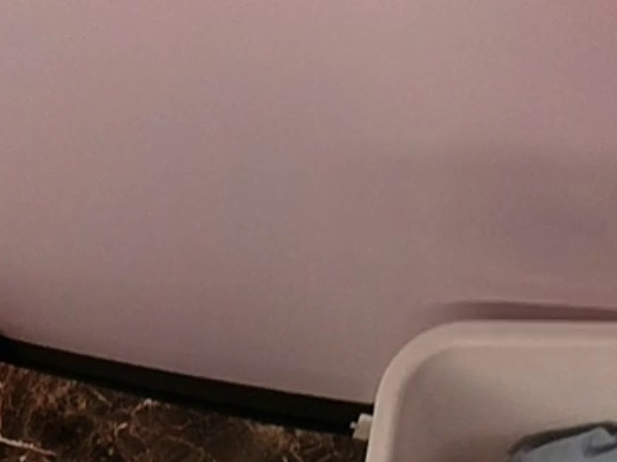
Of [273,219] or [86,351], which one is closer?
[273,219]

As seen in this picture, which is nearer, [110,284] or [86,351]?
[110,284]

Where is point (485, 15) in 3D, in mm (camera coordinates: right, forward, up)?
(57, 177, 73)

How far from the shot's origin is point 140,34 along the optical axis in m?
0.229

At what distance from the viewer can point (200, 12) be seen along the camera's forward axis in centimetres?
21.3

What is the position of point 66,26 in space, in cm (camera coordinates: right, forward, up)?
(-11.1, 23.7, 9.4)

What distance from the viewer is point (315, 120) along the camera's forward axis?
23.8cm

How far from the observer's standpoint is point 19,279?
0.485 metres

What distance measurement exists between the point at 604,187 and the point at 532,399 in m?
0.124

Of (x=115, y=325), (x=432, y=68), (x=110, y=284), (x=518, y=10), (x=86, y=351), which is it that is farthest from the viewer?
(x=86, y=351)

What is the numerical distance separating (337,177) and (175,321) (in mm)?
229

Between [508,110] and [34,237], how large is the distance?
1.158 ft

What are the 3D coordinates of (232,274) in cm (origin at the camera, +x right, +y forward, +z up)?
(-4.7, 35.2, -2.6)

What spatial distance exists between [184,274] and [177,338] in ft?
0.349

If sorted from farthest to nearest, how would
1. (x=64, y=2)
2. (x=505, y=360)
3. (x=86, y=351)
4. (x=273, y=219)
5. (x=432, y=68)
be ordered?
1. (x=86, y=351)
2. (x=273, y=219)
3. (x=505, y=360)
4. (x=64, y=2)
5. (x=432, y=68)

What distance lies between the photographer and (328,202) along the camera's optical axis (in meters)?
0.275

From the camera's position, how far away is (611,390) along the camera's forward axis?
25.6cm

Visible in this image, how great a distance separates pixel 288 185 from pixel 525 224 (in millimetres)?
111

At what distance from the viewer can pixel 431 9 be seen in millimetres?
183

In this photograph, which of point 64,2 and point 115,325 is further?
point 115,325

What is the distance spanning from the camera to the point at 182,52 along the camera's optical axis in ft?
0.758

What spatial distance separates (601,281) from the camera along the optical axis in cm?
25.0

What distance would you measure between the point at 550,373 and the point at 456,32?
0.169m
